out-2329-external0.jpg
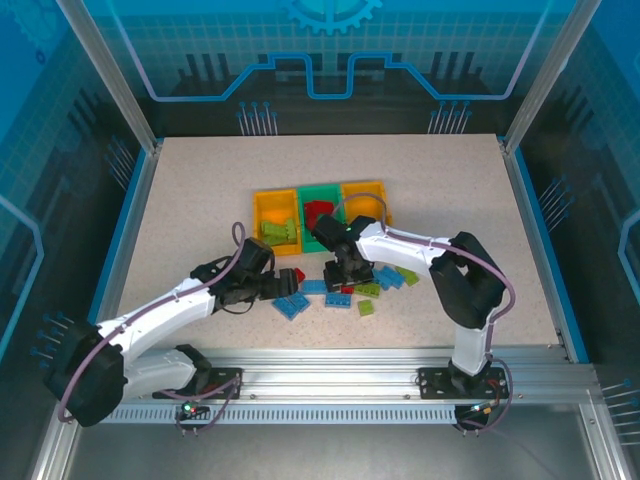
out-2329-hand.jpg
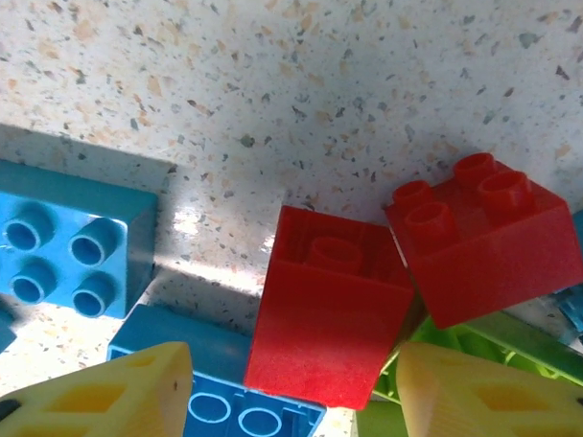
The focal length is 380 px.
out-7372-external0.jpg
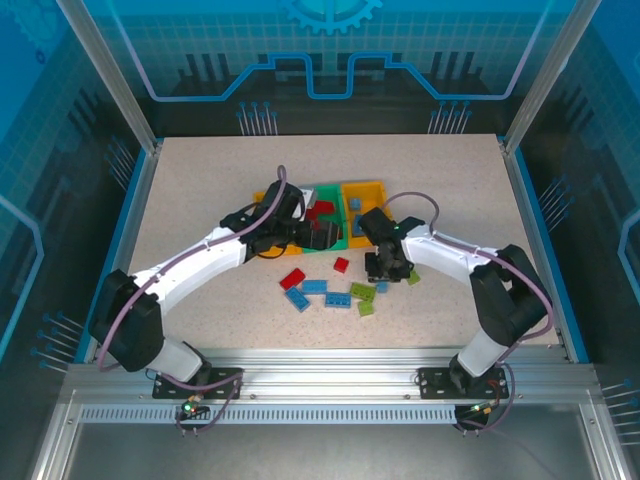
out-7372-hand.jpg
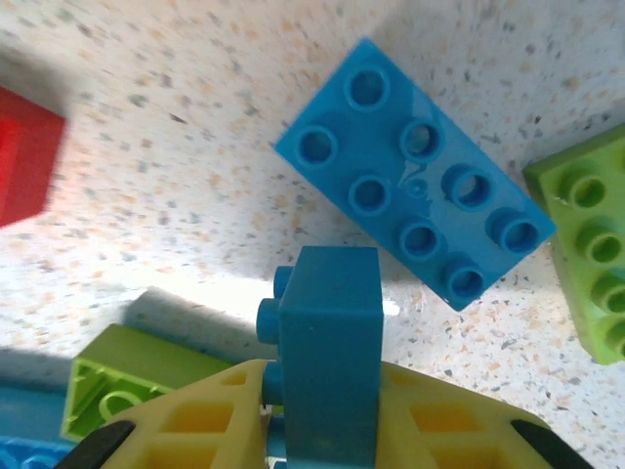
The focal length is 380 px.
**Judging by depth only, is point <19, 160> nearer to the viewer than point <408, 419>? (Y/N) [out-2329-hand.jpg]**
N.

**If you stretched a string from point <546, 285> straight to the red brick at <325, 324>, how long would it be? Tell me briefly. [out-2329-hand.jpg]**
The 3D distance between point <546, 285> and the red brick at <325, 324> comes to 0.046 m.

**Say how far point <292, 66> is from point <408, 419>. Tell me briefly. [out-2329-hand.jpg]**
Between point <292, 66> and point <408, 419>, the distance is 0.088 m.

